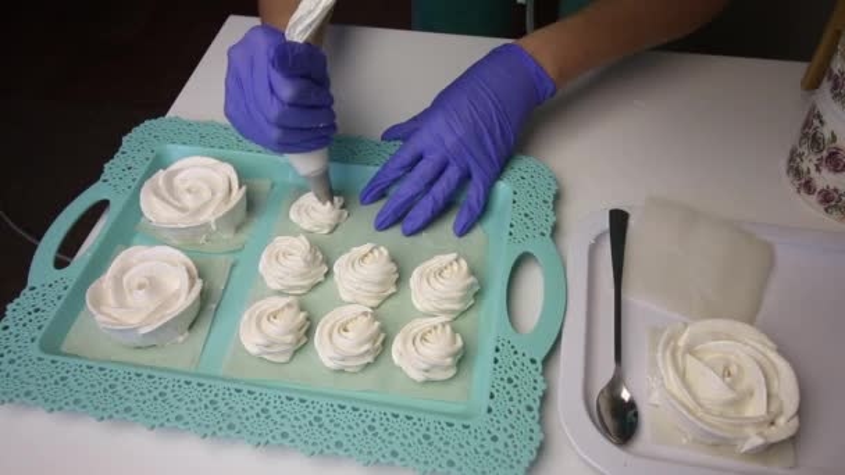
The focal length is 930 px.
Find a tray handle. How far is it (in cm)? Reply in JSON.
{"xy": [551, 297], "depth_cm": 66.7}
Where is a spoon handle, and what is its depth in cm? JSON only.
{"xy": [617, 275], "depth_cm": 66.9}
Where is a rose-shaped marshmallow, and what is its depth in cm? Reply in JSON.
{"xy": [727, 385], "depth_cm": 58.6}
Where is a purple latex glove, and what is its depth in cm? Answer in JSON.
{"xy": [459, 142], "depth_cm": 73.9}
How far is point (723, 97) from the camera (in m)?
0.818
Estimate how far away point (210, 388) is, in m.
0.621
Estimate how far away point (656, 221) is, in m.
0.699
